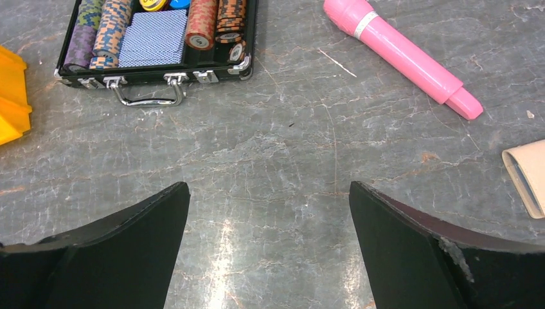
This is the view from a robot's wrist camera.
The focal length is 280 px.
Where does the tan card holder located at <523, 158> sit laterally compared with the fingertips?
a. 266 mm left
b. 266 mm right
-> b.
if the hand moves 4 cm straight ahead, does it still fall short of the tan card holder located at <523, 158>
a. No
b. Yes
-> b.
